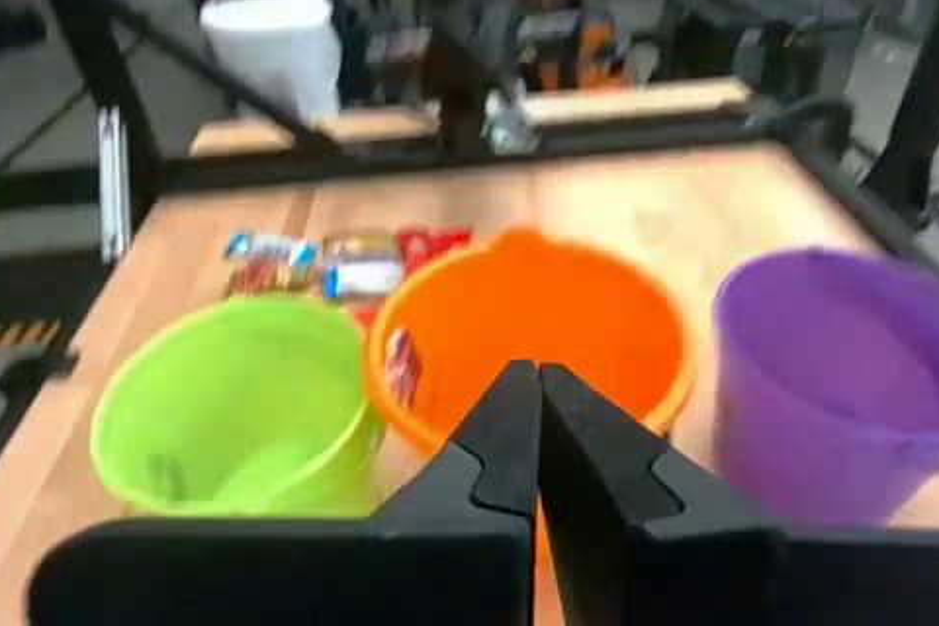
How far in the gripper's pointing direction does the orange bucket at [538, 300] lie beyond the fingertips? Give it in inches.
Only counting the approach direction, the orange bucket at [538, 300] is forward of the fingertip plane by 10.7 inches.
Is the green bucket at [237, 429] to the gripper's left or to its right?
The green bucket at [237, 429] is positioned to the gripper's left.
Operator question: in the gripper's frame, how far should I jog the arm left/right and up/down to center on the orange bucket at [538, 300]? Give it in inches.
To line the gripper up with the orange bucket at [538, 300] in its own frame, it should move 1.0 inches right and 3.8 inches down.
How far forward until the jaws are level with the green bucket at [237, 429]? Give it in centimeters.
To be level with the green bucket at [237, 429], the gripper must still advance 25.7 centimeters.
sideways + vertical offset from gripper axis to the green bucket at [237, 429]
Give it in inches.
The sideways and vertical offset from the gripper's axis to the green bucket at [237, 429] is 6.7 inches left and 7.2 inches down.
